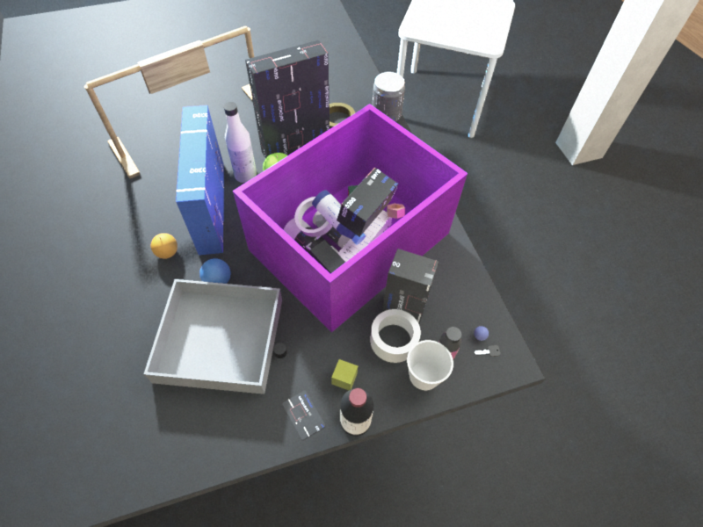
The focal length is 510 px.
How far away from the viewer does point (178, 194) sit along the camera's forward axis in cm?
106.4

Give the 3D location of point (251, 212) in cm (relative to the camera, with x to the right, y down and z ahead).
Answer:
(-20.6, -10.4, 104.2)

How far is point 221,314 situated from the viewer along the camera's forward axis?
113.7 centimetres

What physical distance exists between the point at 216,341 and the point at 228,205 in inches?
15.09

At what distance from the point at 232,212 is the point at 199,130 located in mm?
223

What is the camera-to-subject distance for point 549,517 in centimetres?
154.8

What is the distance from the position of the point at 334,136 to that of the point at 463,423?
3.512 feet

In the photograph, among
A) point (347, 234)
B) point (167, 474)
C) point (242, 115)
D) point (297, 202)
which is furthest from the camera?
point (242, 115)

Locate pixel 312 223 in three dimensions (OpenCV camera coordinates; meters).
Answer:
(-0.099, -0.101, 1.279)

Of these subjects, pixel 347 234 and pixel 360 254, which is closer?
pixel 360 254

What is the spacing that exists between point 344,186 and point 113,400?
0.743 meters

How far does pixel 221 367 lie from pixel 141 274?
317 mm

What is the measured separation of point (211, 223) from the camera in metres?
1.129

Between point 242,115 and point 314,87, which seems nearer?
point 314,87

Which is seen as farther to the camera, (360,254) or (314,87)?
(314,87)

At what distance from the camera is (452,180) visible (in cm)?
107.8

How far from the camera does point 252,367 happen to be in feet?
3.514

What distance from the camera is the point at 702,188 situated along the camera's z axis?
228.6cm

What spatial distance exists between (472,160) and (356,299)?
4.847ft

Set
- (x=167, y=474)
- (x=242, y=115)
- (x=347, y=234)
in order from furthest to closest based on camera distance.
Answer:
(x=242, y=115) → (x=347, y=234) → (x=167, y=474)

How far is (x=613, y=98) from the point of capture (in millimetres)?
2033

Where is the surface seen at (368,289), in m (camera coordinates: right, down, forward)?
(0.038, 0.057, 1.113)

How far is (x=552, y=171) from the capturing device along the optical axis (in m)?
2.323
